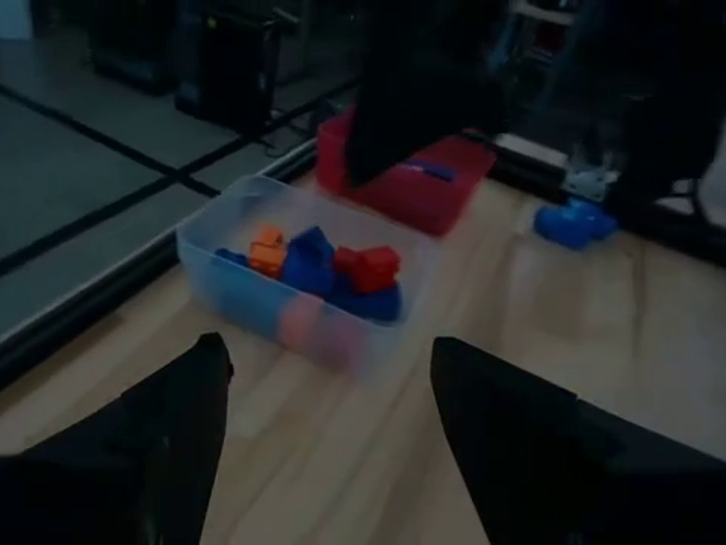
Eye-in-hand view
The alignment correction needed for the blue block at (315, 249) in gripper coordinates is 6 mm right and 61 mm down.
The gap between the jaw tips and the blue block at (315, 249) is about 298 mm.
